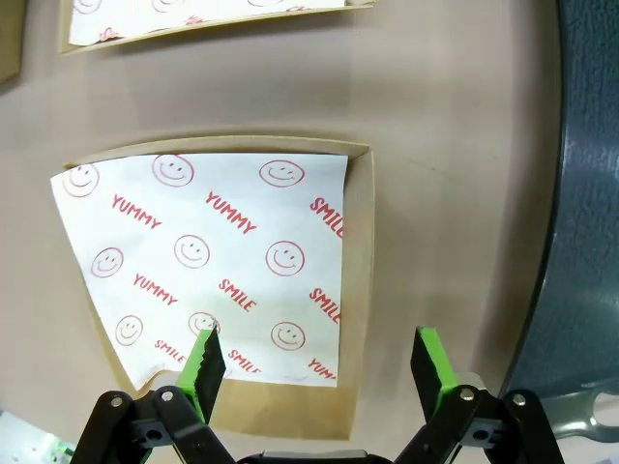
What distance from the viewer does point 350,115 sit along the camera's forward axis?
5.52 inches

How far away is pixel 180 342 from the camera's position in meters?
0.186

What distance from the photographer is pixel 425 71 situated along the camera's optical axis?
0.131m

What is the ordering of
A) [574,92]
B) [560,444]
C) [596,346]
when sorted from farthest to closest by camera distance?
[560,444], [596,346], [574,92]

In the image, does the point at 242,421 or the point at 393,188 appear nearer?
the point at 393,188

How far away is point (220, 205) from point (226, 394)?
111 millimetres

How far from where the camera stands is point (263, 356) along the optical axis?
0.607 ft

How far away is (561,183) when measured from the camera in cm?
13.2

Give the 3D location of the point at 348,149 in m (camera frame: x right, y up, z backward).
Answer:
(0.015, 0.036, -0.136)

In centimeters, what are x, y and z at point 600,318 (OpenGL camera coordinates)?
(17.3, -4.7, -15.5)

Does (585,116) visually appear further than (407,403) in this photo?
No

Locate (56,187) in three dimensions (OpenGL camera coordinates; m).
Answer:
(-0.108, 0.023, -0.120)

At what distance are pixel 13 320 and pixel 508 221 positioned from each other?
1.140 ft

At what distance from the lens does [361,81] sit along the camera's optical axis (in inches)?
5.32

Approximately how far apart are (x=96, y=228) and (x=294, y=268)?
9.4cm

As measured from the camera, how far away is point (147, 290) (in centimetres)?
16.7

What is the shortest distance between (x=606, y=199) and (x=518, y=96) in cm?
7.2

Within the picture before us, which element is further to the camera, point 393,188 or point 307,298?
point 307,298

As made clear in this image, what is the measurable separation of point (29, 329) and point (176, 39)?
0.777 feet

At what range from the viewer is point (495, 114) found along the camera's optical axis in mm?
133

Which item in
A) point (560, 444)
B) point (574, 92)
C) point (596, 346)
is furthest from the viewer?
point (560, 444)

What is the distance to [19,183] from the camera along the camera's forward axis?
16.4 centimetres

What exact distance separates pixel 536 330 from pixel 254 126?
0.582ft
